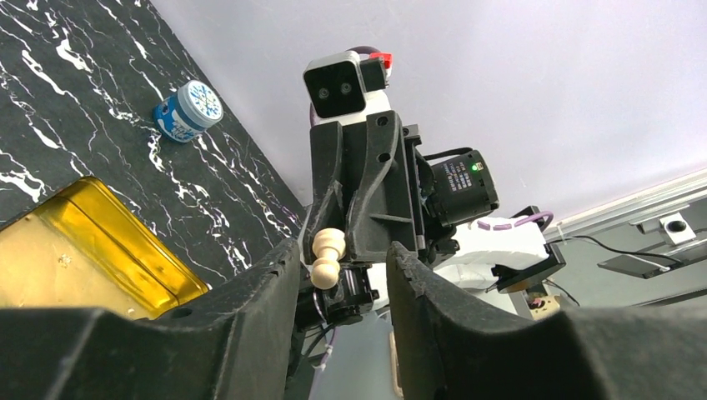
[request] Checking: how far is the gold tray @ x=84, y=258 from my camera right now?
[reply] 33.8 cm
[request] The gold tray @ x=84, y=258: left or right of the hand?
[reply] left
